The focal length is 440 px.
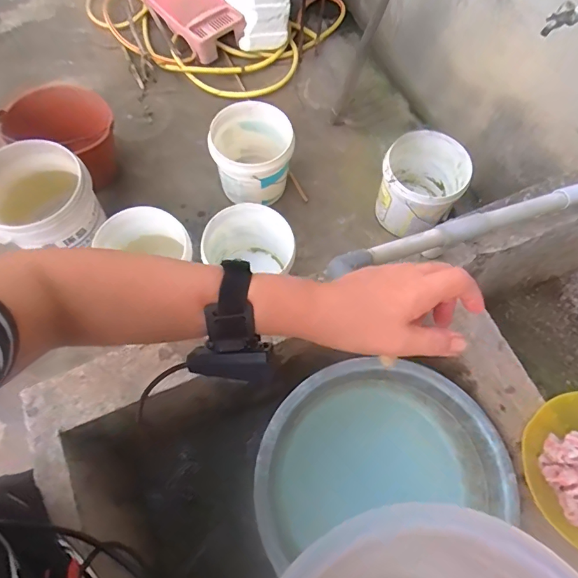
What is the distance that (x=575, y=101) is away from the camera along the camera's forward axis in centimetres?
111.3

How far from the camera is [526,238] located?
2.268 ft

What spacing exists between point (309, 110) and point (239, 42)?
1.450 ft

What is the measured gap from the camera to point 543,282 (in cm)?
87.1

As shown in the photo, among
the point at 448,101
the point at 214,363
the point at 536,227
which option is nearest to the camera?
the point at 214,363

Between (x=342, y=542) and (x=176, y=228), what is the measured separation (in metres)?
1.102

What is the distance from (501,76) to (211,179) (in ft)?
3.370

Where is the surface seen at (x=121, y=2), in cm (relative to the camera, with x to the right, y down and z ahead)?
(-73.0, -125.0, 190.4)

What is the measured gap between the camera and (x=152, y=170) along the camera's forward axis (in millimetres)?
1714

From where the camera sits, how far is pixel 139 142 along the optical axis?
1744 mm

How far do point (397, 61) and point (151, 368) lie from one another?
1.683 meters

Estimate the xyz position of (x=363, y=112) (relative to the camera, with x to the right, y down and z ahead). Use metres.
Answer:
(0.302, -0.720, 1.775)

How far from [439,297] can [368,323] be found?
2.42 inches

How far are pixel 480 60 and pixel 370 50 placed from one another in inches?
20.70

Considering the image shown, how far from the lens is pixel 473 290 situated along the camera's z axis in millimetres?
353

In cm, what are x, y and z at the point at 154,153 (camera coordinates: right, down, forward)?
(-53.4, -53.9, 172.7)

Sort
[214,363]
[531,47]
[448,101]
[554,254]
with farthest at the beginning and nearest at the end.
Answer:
[448,101], [531,47], [554,254], [214,363]

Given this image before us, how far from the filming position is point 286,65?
74.45 inches

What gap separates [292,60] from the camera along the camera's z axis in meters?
1.895

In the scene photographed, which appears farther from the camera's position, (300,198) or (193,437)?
(300,198)

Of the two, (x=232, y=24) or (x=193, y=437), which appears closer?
(x=193, y=437)

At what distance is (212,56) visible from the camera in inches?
72.37
